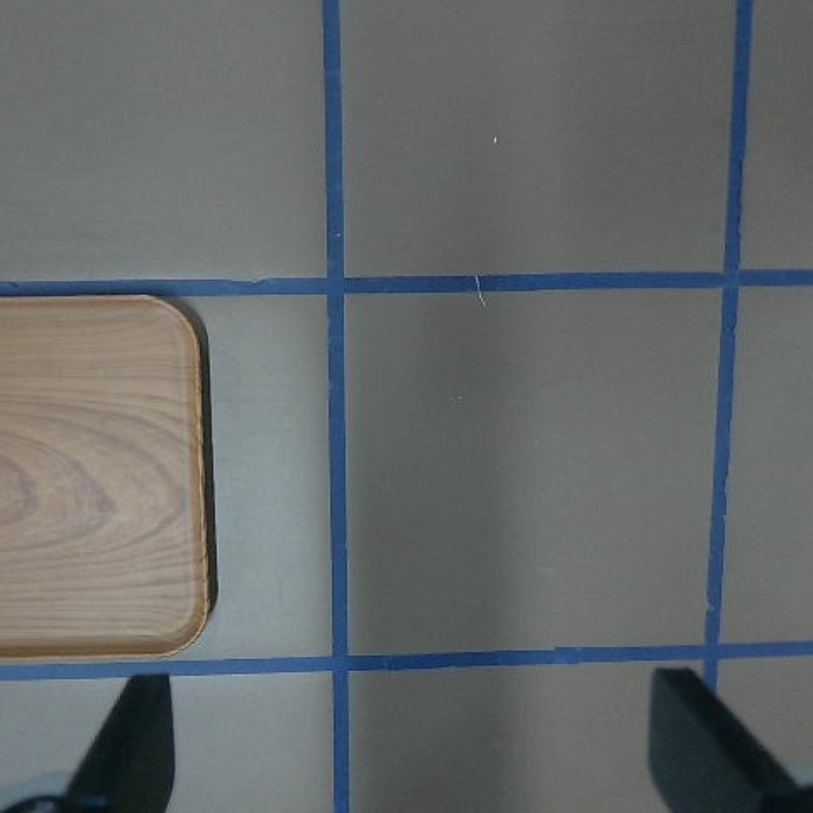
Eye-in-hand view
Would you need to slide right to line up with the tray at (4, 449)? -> No
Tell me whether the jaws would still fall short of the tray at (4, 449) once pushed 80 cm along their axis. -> No
